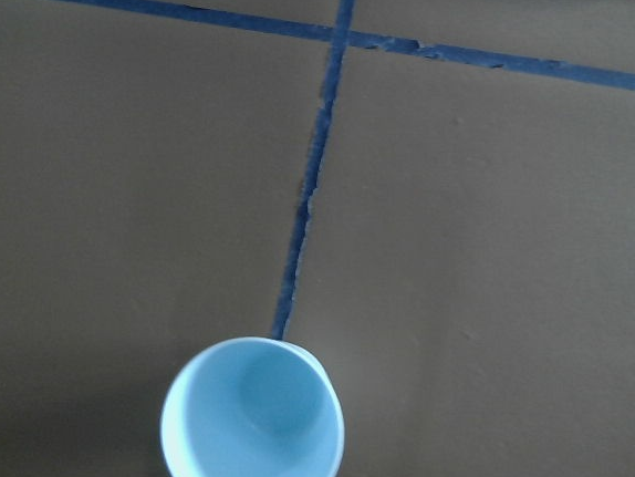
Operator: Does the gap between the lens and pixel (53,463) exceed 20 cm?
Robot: Yes.
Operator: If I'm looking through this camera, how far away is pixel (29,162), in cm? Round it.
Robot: 33
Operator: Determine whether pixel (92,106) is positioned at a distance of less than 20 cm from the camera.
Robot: No.
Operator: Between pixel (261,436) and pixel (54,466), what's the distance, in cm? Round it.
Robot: 13
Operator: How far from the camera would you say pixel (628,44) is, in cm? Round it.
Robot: 30
